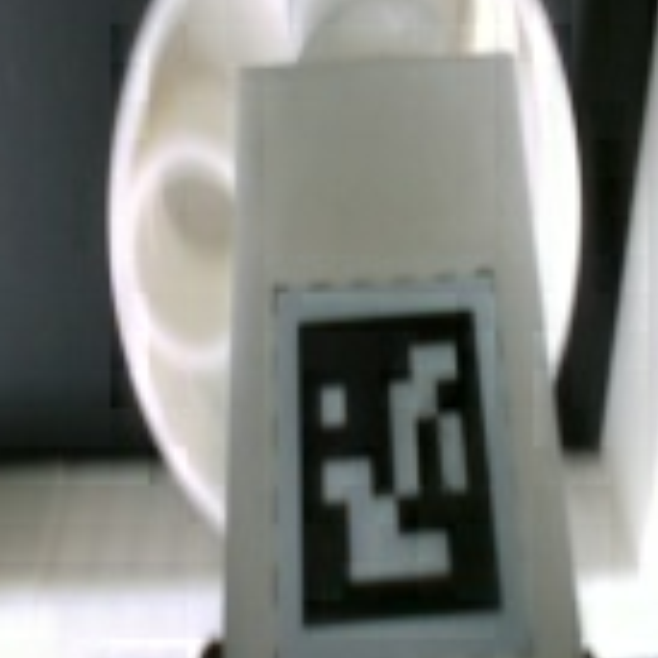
I'd like the distance from the camera to the seat at (194, 103). Give it in centimeters.
Answer:
16.2 cm
Give me the depth of the point at (175, 617). Give it in centimeters.
Answer:
18.9 cm
Tell me the distance from the camera to the point at (602, 333). Give it in centimeters.
Answer:
20.6 cm
depth of the point at (593, 463)
Give it in centimeters.
Answer:
21.3 cm
Is the point at (617, 477) less than 9 cm from the camera?
Answer:
no
Any idea how far the point at (583, 36) is from the seat at (194, 103) (centimeters)?
Answer:
9.4 cm
Along the viewing direction, how far away is the point at (607, 492) (centimeters)?
Answer:
20.5 cm
Estimate the camera's range to the point at (165, 367). Give it in centimeters.
Answer:
17.3 cm
